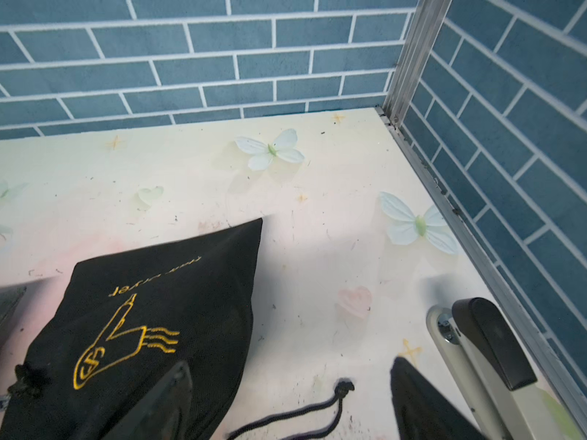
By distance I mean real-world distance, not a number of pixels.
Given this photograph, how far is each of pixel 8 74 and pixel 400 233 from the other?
1.954ft

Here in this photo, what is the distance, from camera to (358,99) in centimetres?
48.4

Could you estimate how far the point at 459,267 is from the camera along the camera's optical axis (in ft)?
1.016

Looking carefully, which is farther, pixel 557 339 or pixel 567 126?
pixel 557 339

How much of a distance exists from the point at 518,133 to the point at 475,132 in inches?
2.41

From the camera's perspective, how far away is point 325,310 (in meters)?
0.266

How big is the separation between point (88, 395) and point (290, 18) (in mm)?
449

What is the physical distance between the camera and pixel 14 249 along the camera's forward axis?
0.284 m

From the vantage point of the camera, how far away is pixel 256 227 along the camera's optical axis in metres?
0.286

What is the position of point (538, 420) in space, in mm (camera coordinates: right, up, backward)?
(181, -139, -185)

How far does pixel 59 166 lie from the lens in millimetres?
366

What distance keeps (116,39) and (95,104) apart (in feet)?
0.369

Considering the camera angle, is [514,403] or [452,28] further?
[452,28]

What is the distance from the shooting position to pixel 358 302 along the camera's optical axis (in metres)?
0.273

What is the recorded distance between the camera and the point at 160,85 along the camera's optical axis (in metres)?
0.401

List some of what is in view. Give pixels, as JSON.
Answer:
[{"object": "black cord", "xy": [295, 414]}]

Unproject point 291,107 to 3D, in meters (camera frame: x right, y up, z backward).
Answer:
(-0.004, 0.194, -0.469)

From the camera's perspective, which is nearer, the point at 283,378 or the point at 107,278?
the point at 283,378
